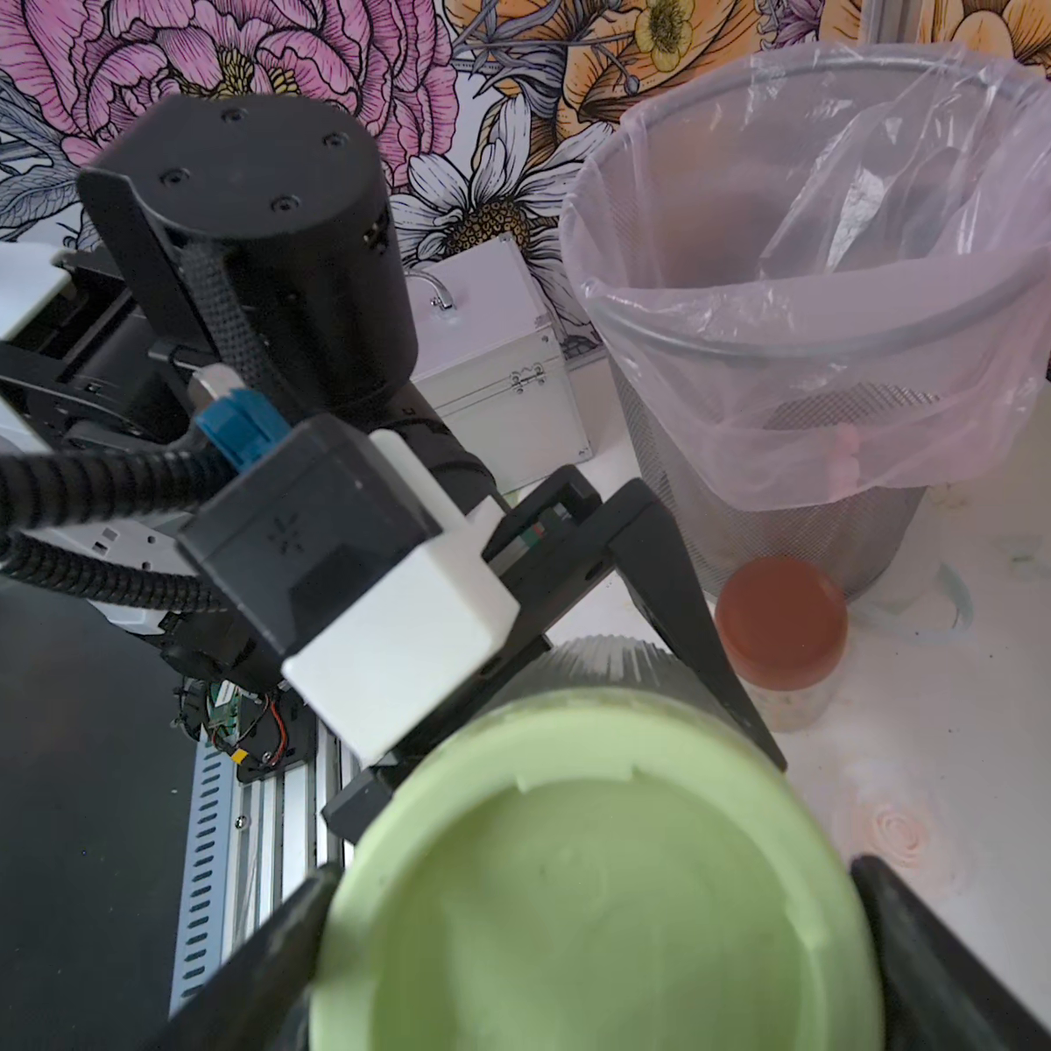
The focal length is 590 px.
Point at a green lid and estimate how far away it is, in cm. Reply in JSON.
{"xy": [596, 888], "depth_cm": 8.4}
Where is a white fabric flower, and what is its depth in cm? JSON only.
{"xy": [456, 209], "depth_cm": 59.9}
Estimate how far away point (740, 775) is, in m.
0.075
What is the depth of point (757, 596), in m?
0.384
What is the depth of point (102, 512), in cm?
9.0
